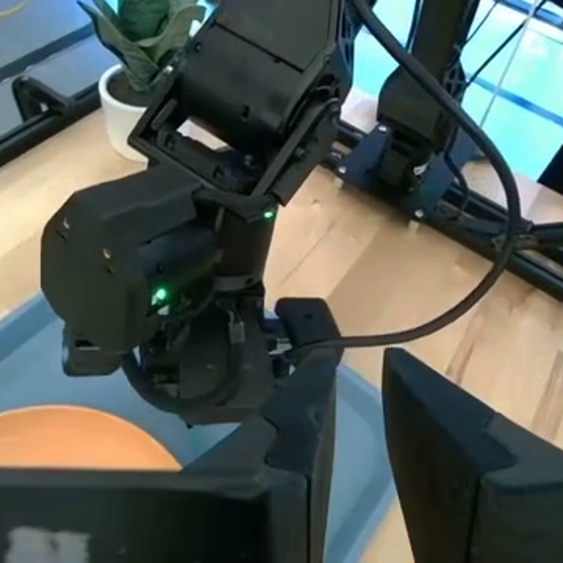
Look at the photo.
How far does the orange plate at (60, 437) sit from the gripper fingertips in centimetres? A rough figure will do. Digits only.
36

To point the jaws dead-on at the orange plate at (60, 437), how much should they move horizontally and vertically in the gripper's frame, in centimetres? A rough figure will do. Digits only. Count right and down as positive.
(-20, 19)

